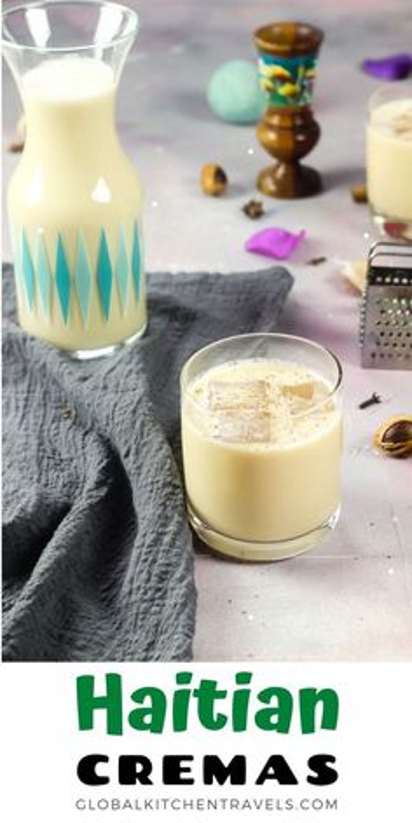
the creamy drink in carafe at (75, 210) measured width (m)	0.072
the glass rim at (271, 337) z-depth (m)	1.240
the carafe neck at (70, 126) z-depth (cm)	131.1
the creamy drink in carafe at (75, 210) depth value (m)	1.326
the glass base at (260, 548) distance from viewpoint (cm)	120.5
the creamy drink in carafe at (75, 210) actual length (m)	0.169
